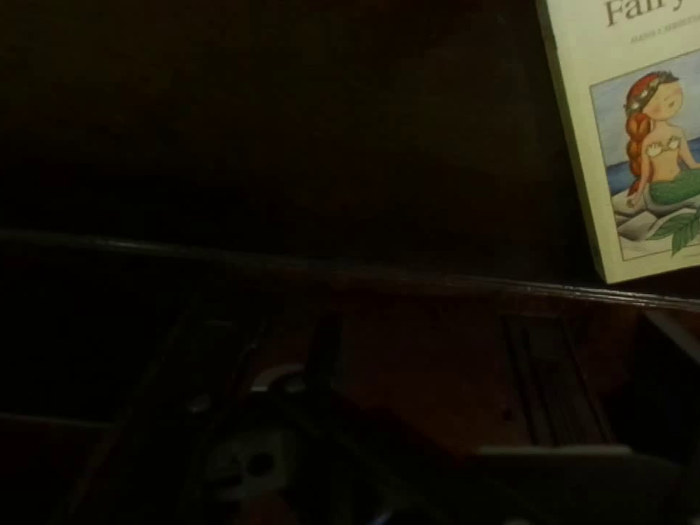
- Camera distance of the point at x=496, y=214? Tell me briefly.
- The estimated depth of the point at x=496, y=214 from the camera is 13.0 inches.
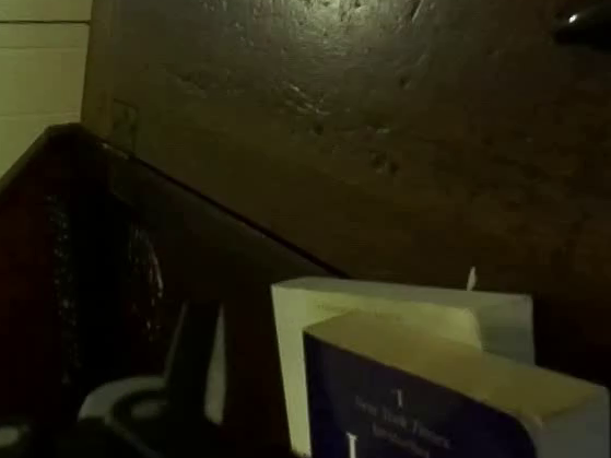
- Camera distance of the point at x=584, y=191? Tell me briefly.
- The estimated depth of the point at x=584, y=191 from the camera is 9.6 inches.
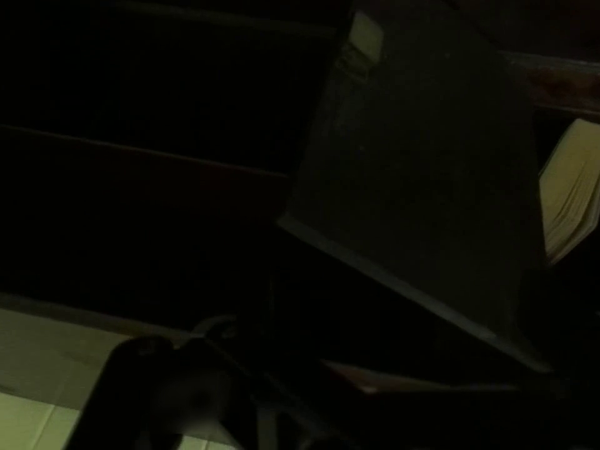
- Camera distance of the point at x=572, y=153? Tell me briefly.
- The estimated depth of the point at x=572, y=153 from the camera is 12.6 inches.
